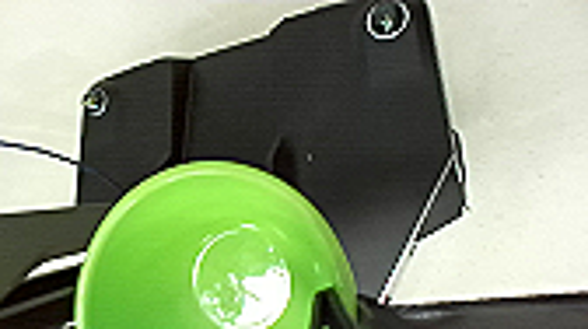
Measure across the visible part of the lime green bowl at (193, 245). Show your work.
Real size ≈ 10.8 cm
Edges: (92, 245), (337, 245)
Size in the image = 337 - 92 = 245 px
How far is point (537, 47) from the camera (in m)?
0.62
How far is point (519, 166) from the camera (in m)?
0.55
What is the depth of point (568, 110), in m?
0.58
